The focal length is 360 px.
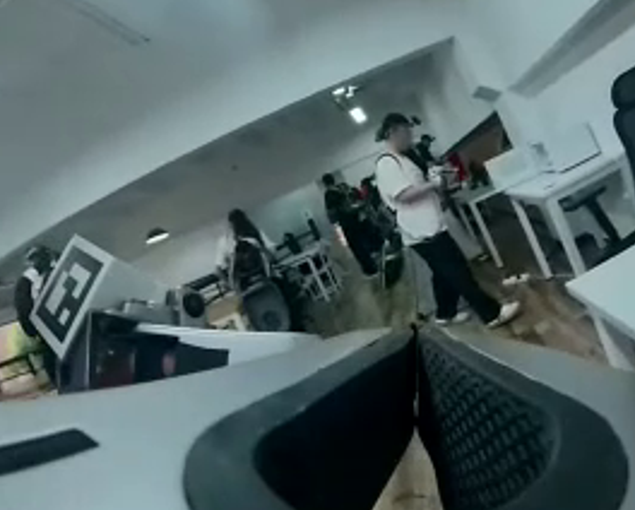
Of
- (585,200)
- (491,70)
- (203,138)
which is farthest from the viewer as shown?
(203,138)

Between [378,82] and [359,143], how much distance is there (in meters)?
0.835

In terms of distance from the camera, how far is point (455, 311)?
2684 mm

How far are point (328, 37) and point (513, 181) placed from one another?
1.961 meters

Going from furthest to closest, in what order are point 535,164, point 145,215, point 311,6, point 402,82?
point 145,215 > point 402,82 > point 311,6 > point 535,164

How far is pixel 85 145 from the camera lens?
3.491 metres

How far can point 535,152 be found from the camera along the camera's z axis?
6.733 feet

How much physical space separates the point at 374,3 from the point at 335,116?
1.902m

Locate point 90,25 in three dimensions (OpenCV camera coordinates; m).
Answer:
(-2.147, -1.839, 2.719)

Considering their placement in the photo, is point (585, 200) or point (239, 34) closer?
point (585, 200)

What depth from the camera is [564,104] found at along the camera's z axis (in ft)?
6.182

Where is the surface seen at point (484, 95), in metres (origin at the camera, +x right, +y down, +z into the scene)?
(1.379, -1.321, 2.616)

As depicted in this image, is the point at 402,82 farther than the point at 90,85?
Yes

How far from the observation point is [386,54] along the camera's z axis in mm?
2665

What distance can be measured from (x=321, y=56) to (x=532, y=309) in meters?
2.574

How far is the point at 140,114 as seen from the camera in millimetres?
3268

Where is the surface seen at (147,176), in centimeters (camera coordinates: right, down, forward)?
(-162.7, -67.0, 342.8)

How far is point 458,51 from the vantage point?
2.570 metres

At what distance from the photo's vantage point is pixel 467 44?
2457 mm

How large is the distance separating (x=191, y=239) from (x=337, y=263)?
2.002 meters

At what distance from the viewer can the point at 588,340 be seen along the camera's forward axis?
1.532 metres

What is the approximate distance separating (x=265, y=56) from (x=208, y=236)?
9.110ft
